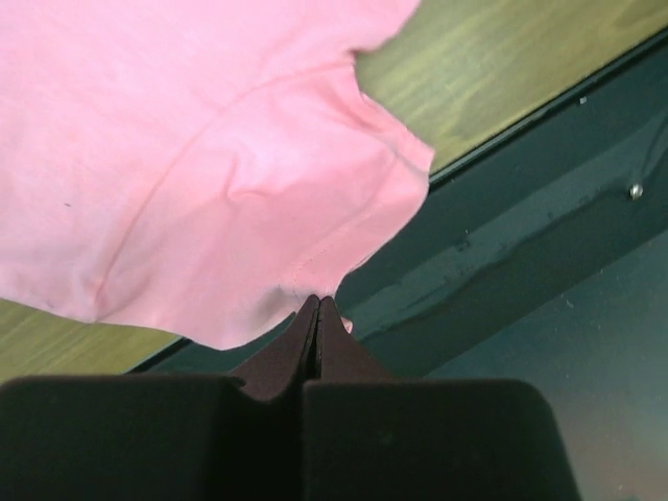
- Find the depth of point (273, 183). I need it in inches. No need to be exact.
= 9
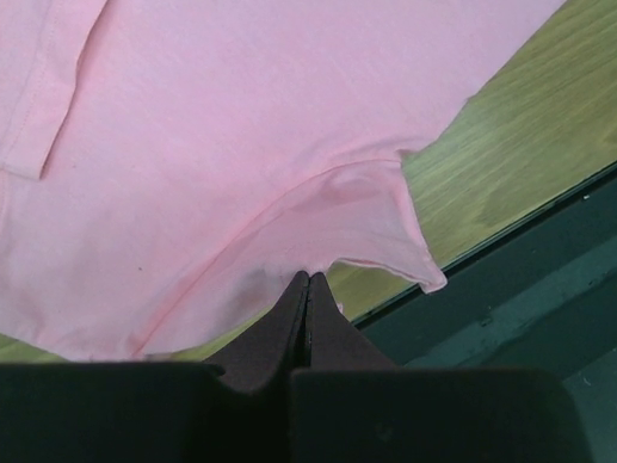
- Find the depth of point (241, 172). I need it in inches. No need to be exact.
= 11
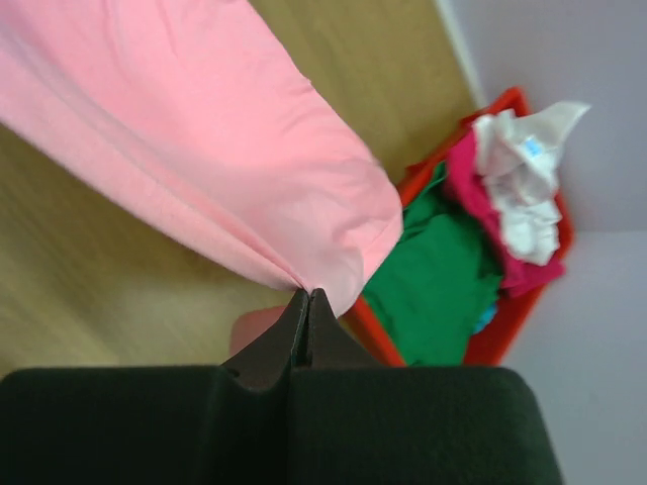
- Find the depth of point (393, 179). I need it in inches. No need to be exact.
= 22
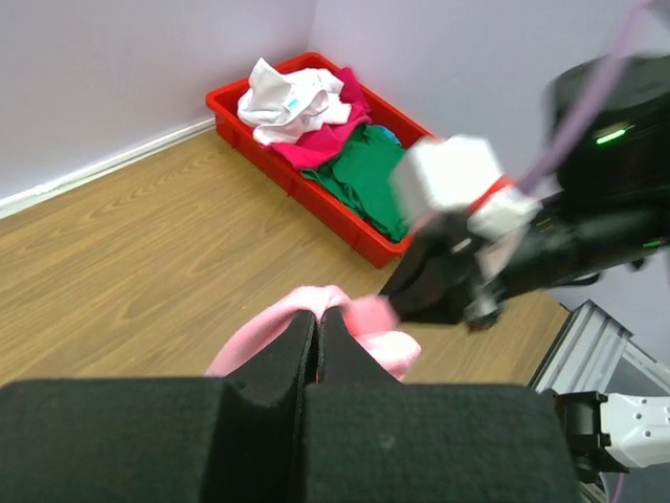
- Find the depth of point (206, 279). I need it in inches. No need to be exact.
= 23
